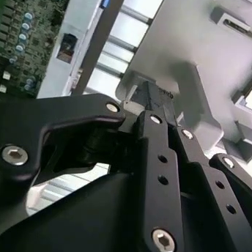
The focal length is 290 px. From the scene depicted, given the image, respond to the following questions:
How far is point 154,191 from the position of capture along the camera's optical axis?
79 mm

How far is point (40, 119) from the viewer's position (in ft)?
0.296

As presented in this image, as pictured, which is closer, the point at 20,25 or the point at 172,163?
the point at 172,163

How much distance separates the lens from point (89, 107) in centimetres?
10.9

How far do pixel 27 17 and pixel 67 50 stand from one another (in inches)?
6.46

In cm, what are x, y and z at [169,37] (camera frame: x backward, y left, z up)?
(-34.4, -5.2, 10.6)

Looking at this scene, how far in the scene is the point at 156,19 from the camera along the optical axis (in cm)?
33.3

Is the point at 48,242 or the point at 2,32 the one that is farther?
the point at 2,32

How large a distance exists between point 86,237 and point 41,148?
0.091 ft

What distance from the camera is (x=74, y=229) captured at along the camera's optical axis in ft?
0.221

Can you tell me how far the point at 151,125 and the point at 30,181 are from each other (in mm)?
57

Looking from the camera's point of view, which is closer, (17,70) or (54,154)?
(54,154)

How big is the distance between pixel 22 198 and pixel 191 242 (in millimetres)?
46

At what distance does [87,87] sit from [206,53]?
0.536 feet

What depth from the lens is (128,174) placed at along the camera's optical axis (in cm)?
9.4

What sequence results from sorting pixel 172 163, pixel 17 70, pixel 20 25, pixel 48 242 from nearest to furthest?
1. pixel 48 242
2. pixel 172 163
3. pixel 20 25
4. pixel 17 70

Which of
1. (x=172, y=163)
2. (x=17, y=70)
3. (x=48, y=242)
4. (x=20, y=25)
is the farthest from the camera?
(x=17, y=70)

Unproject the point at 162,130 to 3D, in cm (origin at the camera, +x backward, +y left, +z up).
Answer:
(-11.7, -1.5, -0.2)

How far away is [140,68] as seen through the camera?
368mm

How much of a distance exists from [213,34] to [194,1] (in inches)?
1.80

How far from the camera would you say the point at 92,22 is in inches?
7.09

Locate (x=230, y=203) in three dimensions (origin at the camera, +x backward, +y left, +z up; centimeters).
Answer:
(-8.9, -3.2, -2.4)

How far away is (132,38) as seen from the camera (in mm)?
352
